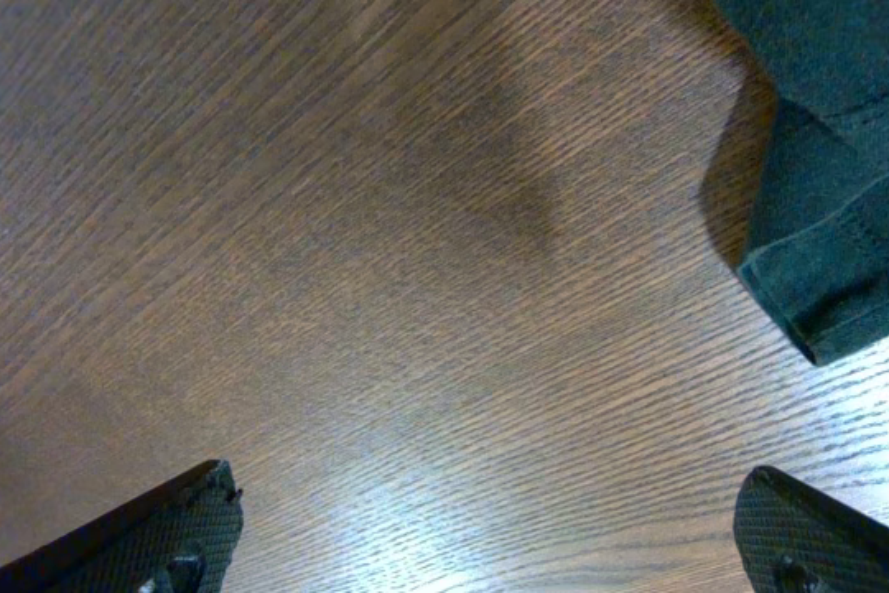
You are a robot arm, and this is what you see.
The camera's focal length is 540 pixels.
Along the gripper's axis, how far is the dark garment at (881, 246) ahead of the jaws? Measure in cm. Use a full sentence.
To be level with the dark garment, the gripper must still advance 4.6 cm.
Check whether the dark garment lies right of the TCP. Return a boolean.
True
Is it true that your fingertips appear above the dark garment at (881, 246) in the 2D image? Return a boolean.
False.
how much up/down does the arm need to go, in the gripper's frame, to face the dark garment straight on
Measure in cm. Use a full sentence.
Aligning the fingers with the dark garment, as seen in the wrist camera, takes a vertical move of 3.0 cm up.
